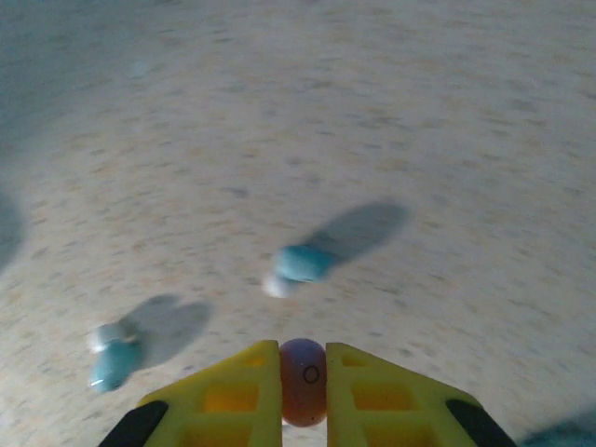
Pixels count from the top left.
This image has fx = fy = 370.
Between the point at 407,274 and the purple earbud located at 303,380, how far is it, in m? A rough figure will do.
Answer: My estimate is 0.08 m.
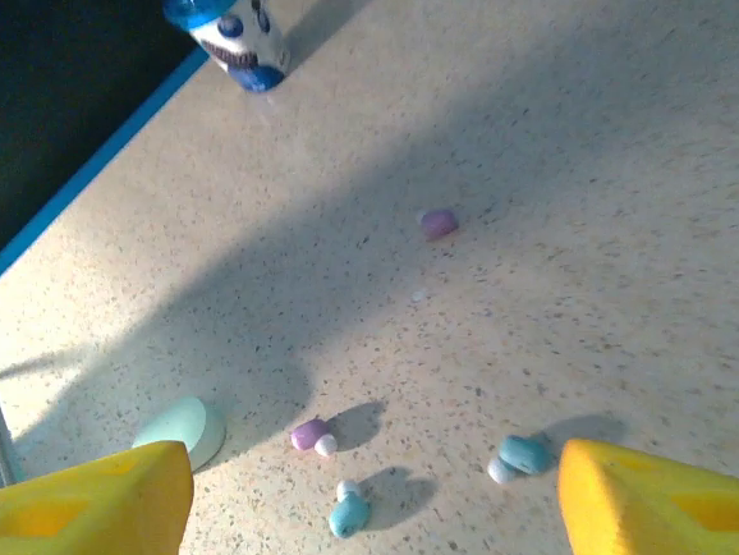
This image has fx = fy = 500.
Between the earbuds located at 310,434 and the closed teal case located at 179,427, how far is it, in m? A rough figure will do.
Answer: My estimate is 0.09 m.
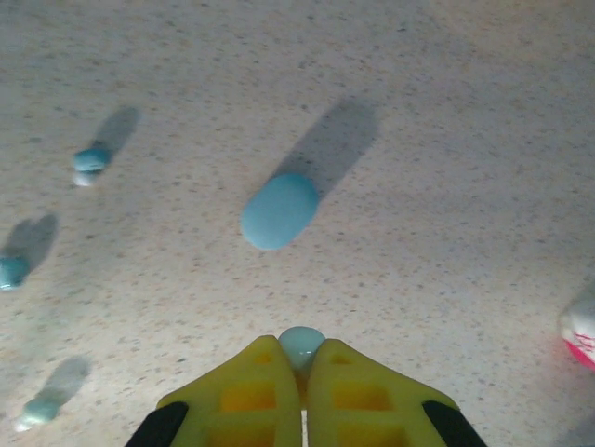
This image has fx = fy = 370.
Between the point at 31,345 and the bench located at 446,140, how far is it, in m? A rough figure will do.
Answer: My estimate is 0.35 m.
